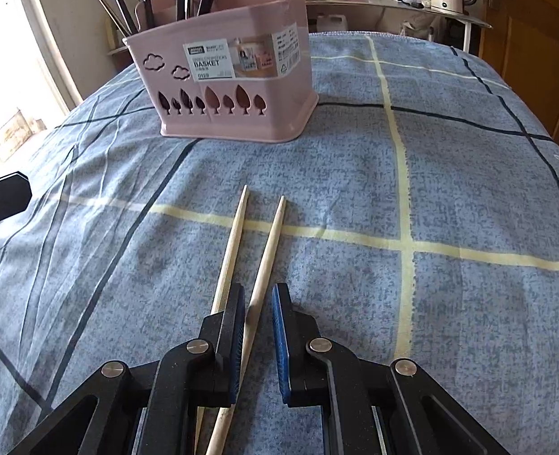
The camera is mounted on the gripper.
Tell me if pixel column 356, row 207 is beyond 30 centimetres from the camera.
no
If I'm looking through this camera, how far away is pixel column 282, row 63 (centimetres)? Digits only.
16.9
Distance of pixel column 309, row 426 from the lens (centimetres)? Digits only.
9.1
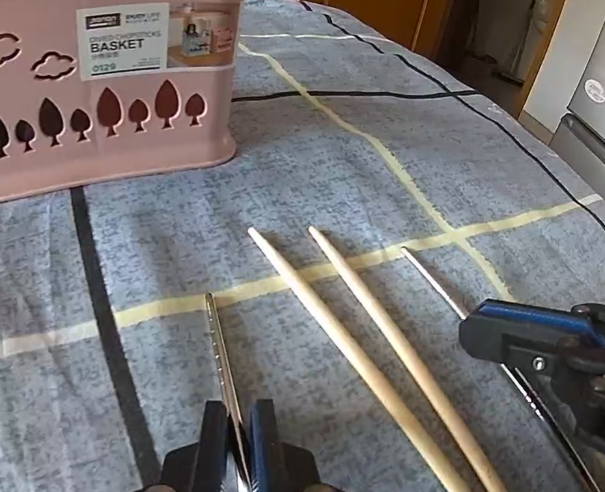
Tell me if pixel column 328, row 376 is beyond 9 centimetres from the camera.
yes
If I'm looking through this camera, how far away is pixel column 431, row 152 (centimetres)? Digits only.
26.7
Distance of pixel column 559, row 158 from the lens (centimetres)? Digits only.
33.3
